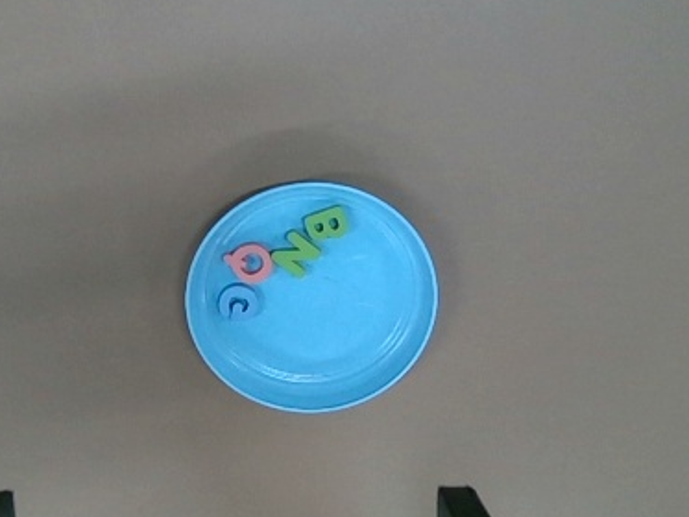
- Is the surface at (x=276, y=455) or the surface at (x=74, y=228) the nearer one? Use a full sentence.
- Depth-wise, of the surface at (x=276, y=455) and the surface at (x=74, y=228), the nearer is the surface at (x=74, y=228).
- Measure the surface at (x=74, y=228) to the surface at (x=662, y=213), straight line. Use a full sentence.
- Going straight from the surface at (x=74, y=228) to the surface at (x=662, y=213) covers 46.6 cm.
- Camera distance of the surface at (x=628, y=58)? Use a full sentence.
- Along the camera's viewing axis, the surface at (x=628, y=58) is 54.3 cm out.
- Guess how far the surface at (x=658, y=281) is from the lens. Use a full sentence.
- From the viewpoint of this photo, the surface at (x=658, y=281) is 61.1 cm away.
- How much distance separates the camera from the surface at (x=198, y=281)? Use a full sentence.
- The surface at (x=198, y=281) appears at a camera distance of 55.4 cm.
- In this image, is the surface at (x=662, y=213) over 50 cm away from the camera? Write 1 for yes and 0 for no.
- 1
- Given 140 cm, is the surface at (x=222, y=333) nearer the camera than that? Write 1 for yes and 0 for no.
- 1
